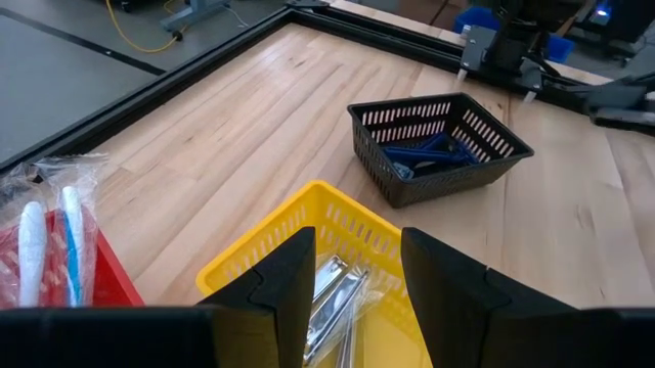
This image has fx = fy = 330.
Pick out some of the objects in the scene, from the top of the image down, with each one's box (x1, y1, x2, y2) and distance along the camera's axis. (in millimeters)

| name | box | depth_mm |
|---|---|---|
| black plastic basket | [348, 93, 534, 208] | 369 |
| wrapped toothbrush | [35, 154, 105, 307] | 198 |
| wrapped toothbrush | [0, 165, 49, 309] | 178 |
| yellow plastic basket | [196, 181, 431, 368] | 230 |
| red plastic basket | [0, 213, 144, 307] | 178 |

